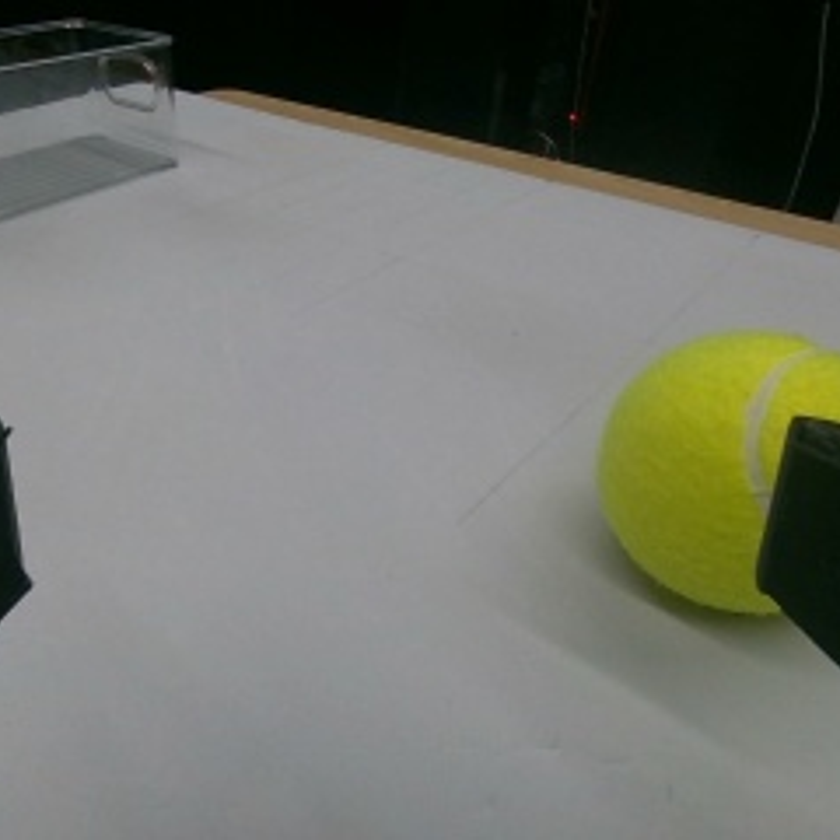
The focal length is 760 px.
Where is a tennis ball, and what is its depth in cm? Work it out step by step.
Pixel: (705, 411)
Endpoints: (646, 572), (817, 346)
Span in the image = sqrt((817 - 646)^2 + (572 - 346)^2) = 283 px
Physical span ≈ 6.1 cm
Depth = focal length * physical span / span in the image = 760 * 6.1 / 283 = 16.4 cm
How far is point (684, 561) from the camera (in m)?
0.166
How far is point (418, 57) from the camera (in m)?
1.417
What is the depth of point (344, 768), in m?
0.154
